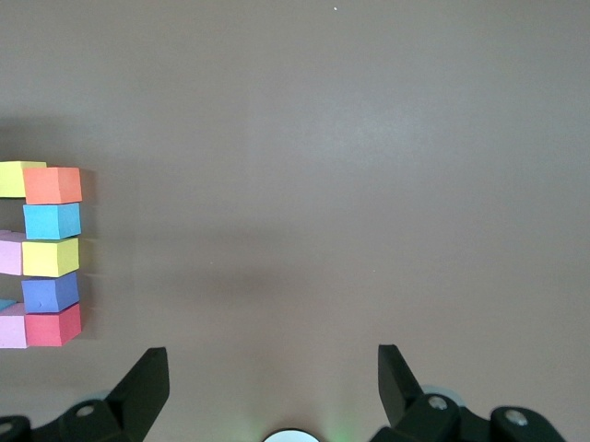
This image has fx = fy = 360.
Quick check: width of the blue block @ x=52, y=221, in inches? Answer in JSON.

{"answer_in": 2}

